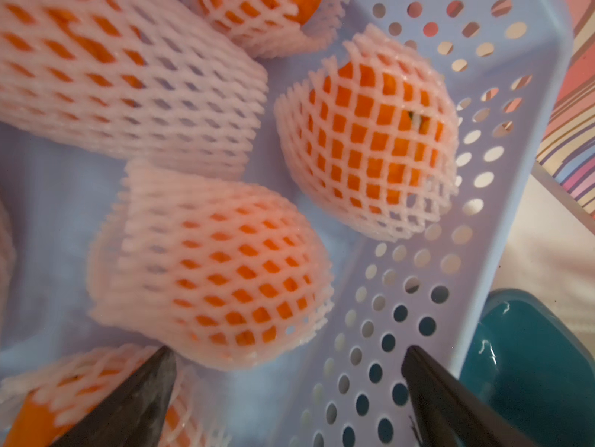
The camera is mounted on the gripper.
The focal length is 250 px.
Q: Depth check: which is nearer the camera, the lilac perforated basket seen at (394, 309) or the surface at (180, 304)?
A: surface at (180, 304)
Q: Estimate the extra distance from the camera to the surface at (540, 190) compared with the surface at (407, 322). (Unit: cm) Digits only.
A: 14.6
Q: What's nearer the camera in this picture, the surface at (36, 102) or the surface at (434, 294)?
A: surface at (36, 102)
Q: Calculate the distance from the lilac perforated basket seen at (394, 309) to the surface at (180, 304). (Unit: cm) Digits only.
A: 10.4
